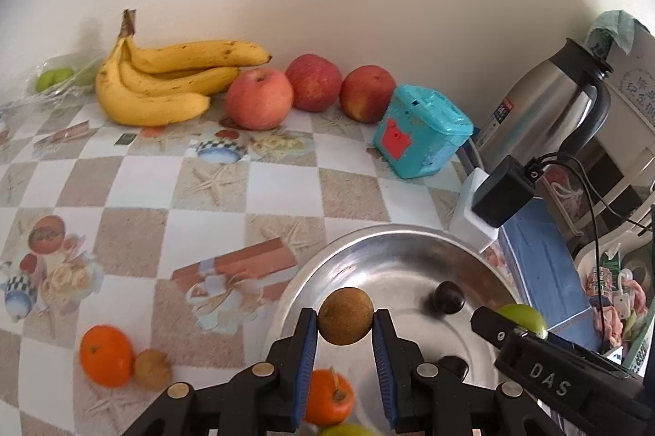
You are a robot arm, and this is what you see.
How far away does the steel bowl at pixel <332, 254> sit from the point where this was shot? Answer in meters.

0.187 meters or so.

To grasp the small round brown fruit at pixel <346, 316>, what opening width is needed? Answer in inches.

About 0.9 inches.

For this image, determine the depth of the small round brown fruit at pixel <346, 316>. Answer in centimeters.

Roughly 11.0 centimeters.

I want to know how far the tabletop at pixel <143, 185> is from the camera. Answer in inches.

About 7.9 inches from the camera.

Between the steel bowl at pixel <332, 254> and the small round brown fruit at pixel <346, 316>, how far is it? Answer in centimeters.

Roughly 8.0 centimeters in a straight line.

